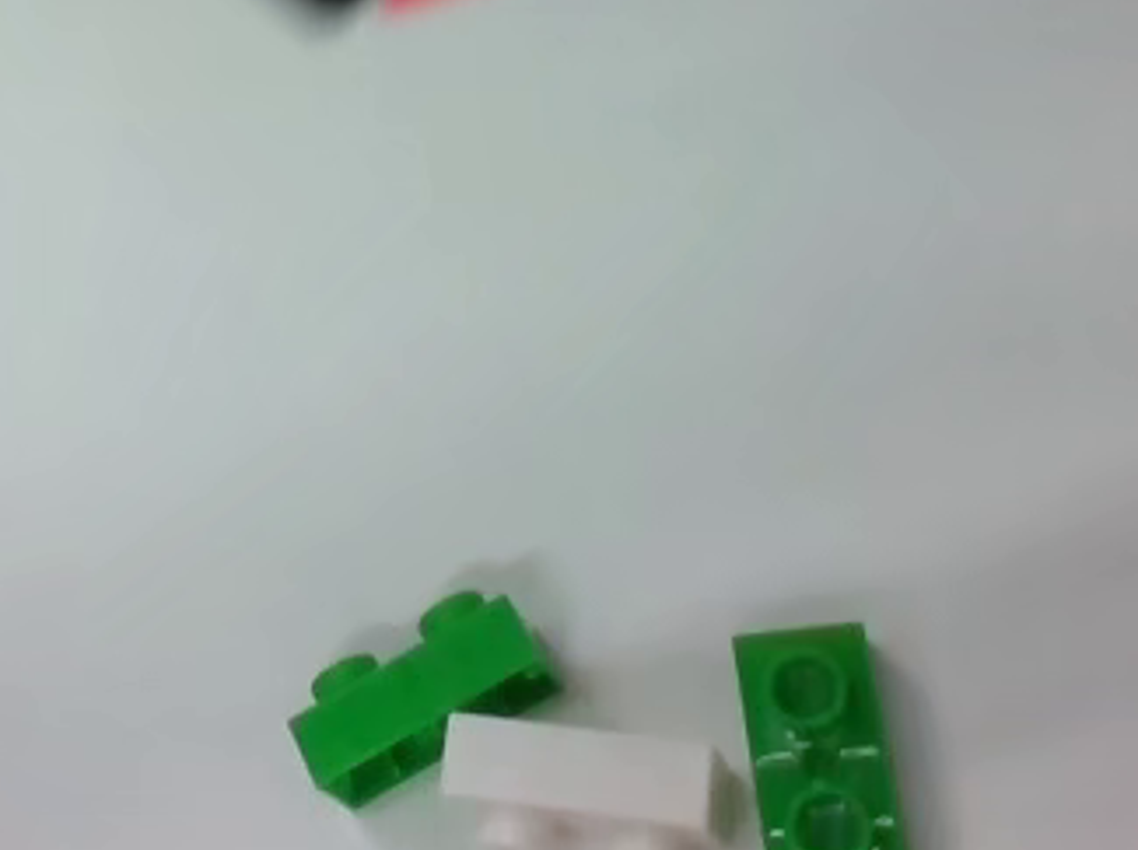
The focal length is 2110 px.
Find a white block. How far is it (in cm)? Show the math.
Position in the image: (639, 802)
Edges: (444, 779), (725, 815)
Apparent span = √((725 - 444)² + (815 - 779)²) = 283 px
Real span ≈ 3.2 cm
Depth = focal length · real span / apparent span = 2110 · 3.2 / 283 = 23.9 cm
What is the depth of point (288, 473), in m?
0.29
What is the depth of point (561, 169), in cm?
29.3
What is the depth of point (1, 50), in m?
0.33
